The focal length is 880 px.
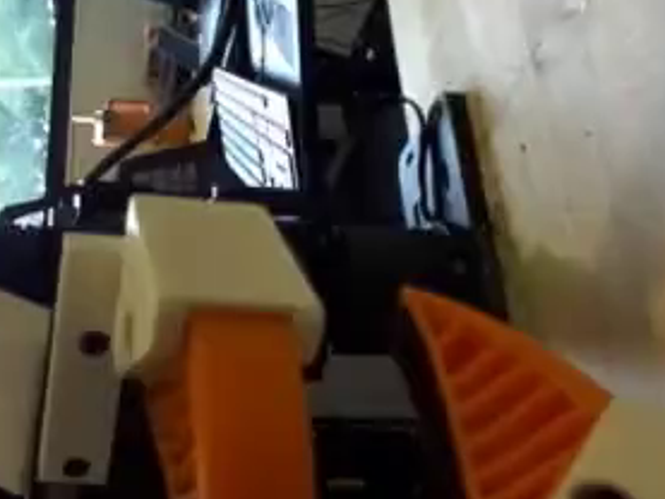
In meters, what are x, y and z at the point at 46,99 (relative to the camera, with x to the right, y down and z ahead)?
(-0.912, -0.485, 2.720)

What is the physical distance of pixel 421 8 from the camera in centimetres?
49.7

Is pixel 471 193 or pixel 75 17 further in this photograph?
pixel 75 17

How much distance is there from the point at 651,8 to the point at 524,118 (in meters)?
0.084

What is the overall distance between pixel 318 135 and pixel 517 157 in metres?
0.315

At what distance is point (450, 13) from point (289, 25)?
26.0 centimetres

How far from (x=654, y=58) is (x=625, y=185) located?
4.2 centimetres

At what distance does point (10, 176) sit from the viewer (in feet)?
8.634

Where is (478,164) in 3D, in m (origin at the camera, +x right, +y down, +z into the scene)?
(0.065, -0.039, 0.423)

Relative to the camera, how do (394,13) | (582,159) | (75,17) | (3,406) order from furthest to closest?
(75,17) → (394,13) → (582,159) → (3,406)

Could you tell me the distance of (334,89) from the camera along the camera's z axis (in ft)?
2.352

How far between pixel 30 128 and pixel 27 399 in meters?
2.648

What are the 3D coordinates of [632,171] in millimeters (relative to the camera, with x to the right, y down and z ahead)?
(97, -26, 316)

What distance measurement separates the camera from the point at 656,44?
306 mm

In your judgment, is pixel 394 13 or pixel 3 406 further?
pixel 394 13

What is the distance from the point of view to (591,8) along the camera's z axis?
0.341 m

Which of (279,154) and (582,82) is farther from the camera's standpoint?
(279,154)

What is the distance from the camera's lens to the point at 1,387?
0.226 m

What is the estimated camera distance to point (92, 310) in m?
0.200

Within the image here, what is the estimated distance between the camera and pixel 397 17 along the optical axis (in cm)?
52.9

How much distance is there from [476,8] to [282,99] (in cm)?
30.2

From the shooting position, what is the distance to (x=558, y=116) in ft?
1.188

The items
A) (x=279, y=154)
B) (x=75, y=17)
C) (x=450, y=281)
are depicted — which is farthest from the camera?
(x=75, y=17)
